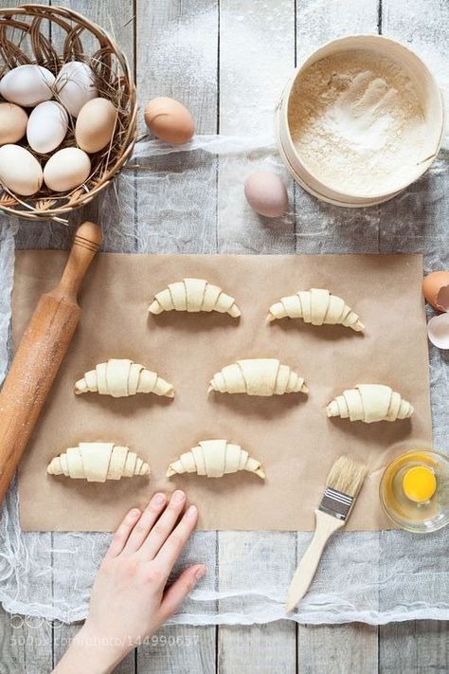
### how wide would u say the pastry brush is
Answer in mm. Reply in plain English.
Width-wise, the pastry brush comes in at 34 mm.

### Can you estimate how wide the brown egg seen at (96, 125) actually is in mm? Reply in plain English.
To fit around the brown egg seen at (96, 125), the fingers should spread 38 mm.

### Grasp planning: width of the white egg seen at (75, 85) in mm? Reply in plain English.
The white egg seen at (75, 85) is approximately 41 mm in width.

